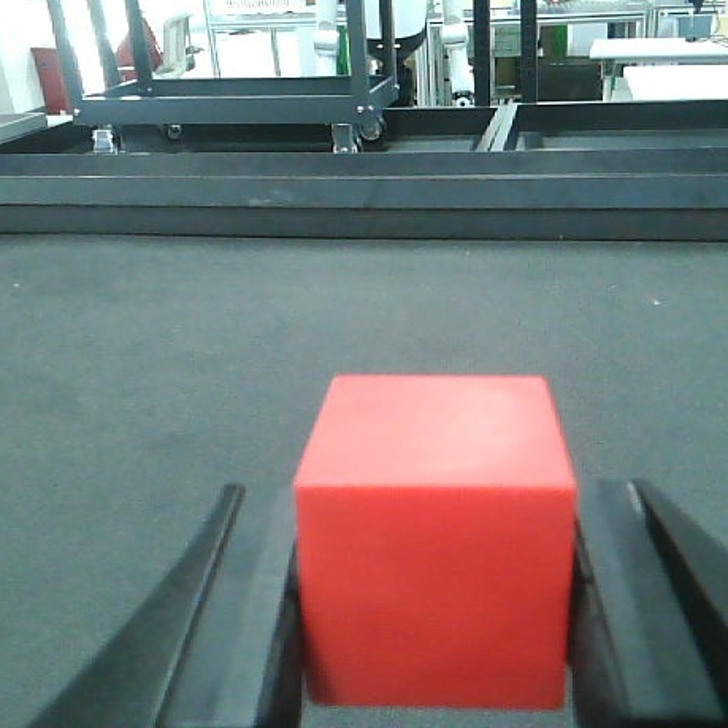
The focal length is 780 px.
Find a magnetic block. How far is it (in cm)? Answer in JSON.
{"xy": [435, 482], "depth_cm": 9.3}
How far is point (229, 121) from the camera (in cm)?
163.4
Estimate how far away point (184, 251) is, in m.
0.955
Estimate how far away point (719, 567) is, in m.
0.088
